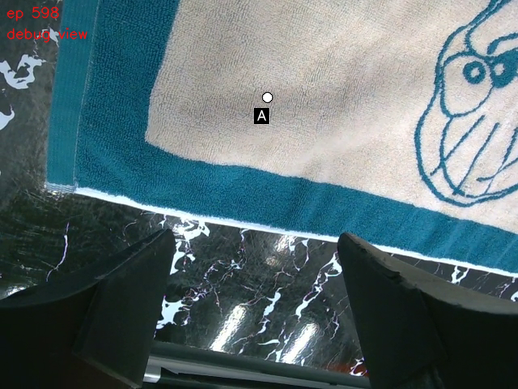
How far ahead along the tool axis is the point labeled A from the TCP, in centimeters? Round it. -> approx. 11 cm
